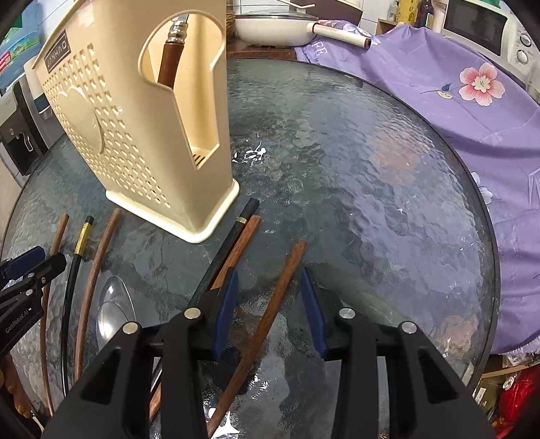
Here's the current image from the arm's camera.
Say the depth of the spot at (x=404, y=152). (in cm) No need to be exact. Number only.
22
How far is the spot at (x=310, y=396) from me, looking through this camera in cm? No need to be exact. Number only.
9
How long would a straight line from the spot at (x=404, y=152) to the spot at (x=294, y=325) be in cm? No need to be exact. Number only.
23
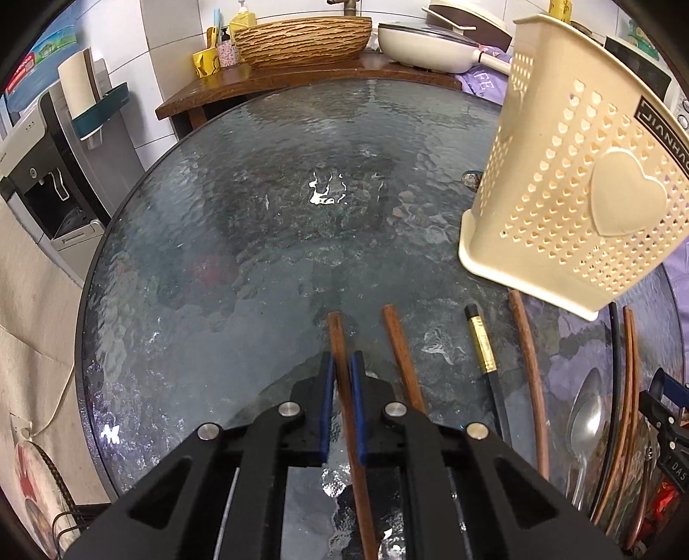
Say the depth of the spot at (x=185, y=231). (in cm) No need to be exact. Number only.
18
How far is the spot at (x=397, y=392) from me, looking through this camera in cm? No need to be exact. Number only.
12
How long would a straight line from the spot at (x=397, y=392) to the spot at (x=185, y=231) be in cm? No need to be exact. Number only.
19
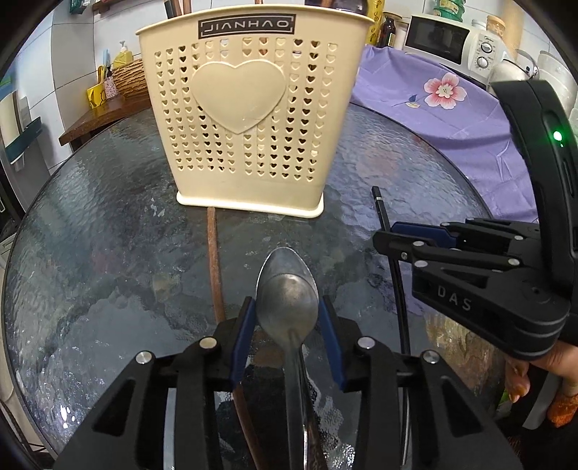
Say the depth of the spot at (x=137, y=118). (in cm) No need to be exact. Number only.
36
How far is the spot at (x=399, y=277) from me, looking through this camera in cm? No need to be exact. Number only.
16
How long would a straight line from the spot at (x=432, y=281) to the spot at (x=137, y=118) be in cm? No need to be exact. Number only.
58
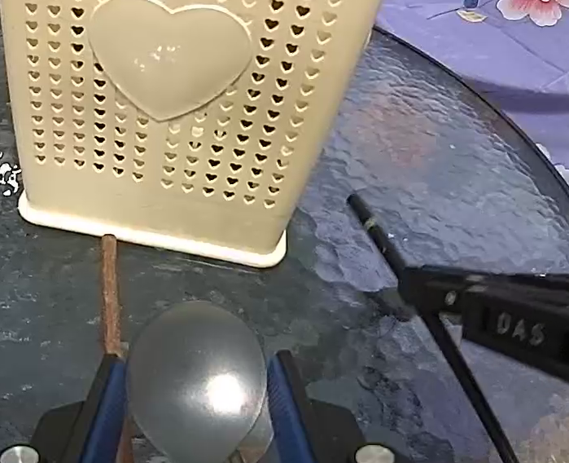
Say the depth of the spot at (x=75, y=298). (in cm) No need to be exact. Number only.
20
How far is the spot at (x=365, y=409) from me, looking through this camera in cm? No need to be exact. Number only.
20
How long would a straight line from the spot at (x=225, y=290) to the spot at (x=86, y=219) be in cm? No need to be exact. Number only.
7
